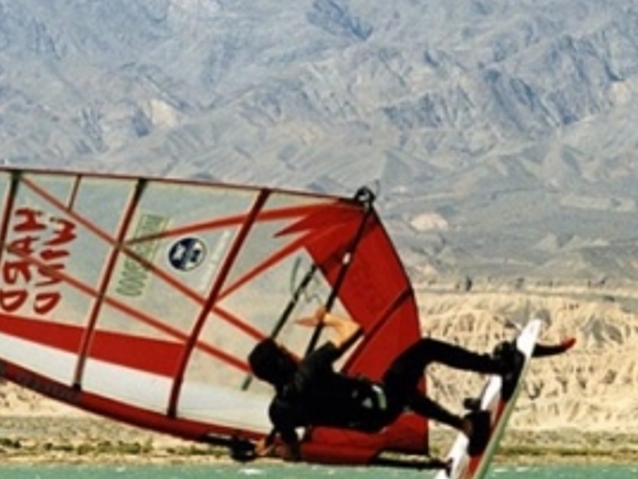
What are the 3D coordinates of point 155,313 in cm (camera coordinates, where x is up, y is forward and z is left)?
(-60, 1884, 132)

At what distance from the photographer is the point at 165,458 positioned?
7851 centimetres

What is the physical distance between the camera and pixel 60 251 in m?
18.7

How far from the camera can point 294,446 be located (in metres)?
18.0

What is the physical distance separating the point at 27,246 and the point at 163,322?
1252mm

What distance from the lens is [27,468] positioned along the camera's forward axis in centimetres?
7358

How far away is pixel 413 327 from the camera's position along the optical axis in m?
18.6

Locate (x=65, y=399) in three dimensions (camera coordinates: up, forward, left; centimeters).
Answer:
(-125, 1831, 199)

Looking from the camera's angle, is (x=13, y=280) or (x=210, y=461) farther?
(x=210, y=461)

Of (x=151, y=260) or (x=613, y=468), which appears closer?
(x=151, y=260)

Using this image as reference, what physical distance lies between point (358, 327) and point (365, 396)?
2.20 feet

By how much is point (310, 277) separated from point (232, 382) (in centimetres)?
114

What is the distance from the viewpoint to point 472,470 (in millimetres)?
18855

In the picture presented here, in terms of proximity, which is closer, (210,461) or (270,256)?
(270,256)

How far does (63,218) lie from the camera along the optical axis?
60.7 ft

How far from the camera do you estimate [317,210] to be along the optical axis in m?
18.2

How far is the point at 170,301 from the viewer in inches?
742

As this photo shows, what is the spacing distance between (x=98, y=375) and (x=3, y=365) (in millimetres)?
940

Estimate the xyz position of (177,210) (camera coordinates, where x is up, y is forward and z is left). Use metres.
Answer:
(0.23, 18.56, 1.13)

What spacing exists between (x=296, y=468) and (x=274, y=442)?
55.0m

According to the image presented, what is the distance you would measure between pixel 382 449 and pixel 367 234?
6.41 feet
